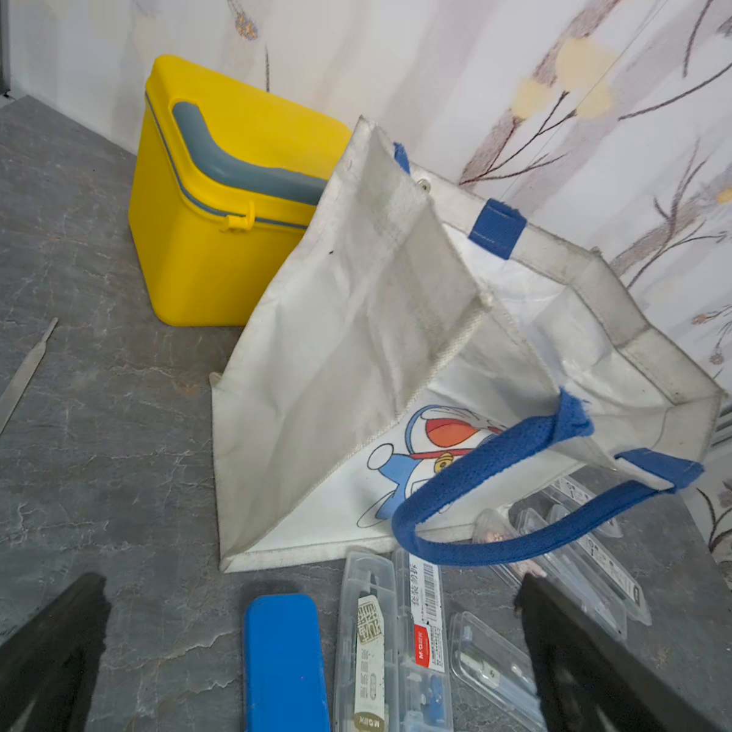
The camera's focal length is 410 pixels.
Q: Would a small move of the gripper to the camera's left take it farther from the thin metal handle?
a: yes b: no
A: b
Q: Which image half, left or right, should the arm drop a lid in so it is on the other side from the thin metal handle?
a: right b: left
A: a
